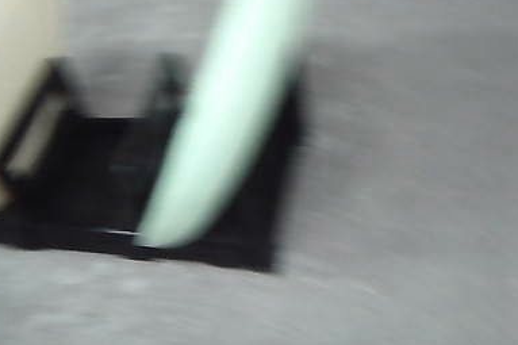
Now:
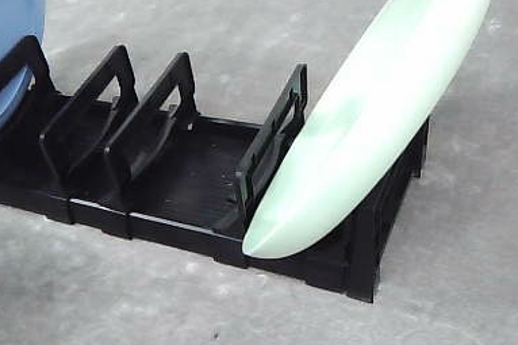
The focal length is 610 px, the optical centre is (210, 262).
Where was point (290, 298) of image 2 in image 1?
[198, 281]
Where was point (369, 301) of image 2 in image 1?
[272, 271]
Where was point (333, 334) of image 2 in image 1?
[241, 309]
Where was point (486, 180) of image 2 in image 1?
[366, 139]
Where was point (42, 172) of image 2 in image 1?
out of view
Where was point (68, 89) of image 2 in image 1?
out of view
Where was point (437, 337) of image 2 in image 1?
[336, 295]
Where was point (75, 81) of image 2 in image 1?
out of view
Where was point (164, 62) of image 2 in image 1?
hidden
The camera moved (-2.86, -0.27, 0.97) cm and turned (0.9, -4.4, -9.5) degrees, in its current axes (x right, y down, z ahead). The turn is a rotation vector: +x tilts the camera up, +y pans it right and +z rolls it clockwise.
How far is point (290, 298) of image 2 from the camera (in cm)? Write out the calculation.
Same point in image 1: (198, 281)
Lens distortion: small
Without the rotation = (198, 281) rotated by (-0.9, 4.4, 9.5) degrees = (241, 292)
Shift in x = 241 - 290 = -49 px
Pixels from centre = 241 - 210 = 31 px
Depth = (focal length * move right - pixels from centre * move ahead) / shift = (610 * (-2.86) - 31 * 0.97) / (-49) = (-1744.6 - 30.07) / (-49) = -1774.67 / (-49) = 36.2 cm
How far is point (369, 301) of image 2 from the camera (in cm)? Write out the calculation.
Same point in image 1: (272, 271)
Lens distortion: small
Without the rotation = (272, 271) rotated by (-0.9, 4.4, 9.5) degrees = (316, 295)
Shift in x = 316 - 369 = -53 px
Pixels from centre = 316 - 210 = 106 px
Depth = (focal length * move right - pixels from centre * move ahead) / shift = (610 * (-2.86) - 106 * 0.97) / (-53) = (-1744.6 - 102.82) / (-53) = -1847.42 / (-53) = 34.9 cm
